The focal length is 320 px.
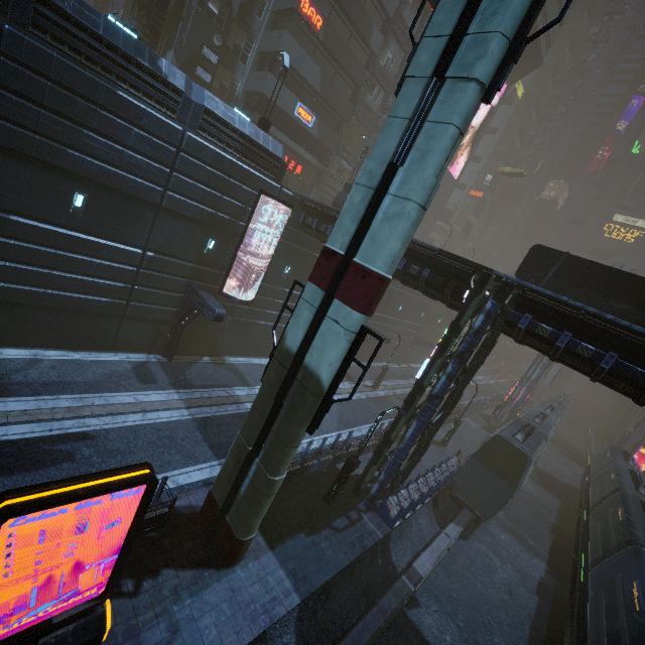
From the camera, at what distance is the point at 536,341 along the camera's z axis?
39.3 feet

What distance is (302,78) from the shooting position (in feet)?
87.7

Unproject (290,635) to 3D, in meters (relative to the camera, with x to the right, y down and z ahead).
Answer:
(-0.97, 9.54, 9.83)

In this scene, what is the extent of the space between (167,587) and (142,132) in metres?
16.5

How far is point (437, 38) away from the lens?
746cm

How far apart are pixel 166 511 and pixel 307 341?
23.6 feet

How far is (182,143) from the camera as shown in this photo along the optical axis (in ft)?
48.9

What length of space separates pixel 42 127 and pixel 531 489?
39897 millimetres

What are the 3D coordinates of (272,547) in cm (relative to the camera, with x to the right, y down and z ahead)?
(-177, 800, 1146)

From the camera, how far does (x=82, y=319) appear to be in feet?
52.1

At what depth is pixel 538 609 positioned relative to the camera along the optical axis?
52.6ft

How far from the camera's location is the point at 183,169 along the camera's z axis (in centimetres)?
1539

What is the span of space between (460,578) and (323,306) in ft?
52.4

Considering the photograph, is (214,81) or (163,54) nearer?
(163,54)

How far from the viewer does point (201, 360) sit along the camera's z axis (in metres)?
21.0

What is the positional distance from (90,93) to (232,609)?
714 inches

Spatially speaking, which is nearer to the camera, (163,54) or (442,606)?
(442,606)

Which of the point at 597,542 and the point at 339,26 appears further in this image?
the point at 339,26

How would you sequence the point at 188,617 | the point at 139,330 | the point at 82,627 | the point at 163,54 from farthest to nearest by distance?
1. the point at 163,54
2. the point at 139,330
3. the point at 188,617
4. the point at 82,627

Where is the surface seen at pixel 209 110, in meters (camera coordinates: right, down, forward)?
(-5.40, -10.10, 15.36)

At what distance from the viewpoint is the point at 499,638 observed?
13.5 m

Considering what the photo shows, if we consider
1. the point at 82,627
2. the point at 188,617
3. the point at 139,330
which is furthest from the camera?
the point at 139,330

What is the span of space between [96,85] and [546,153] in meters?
97.0
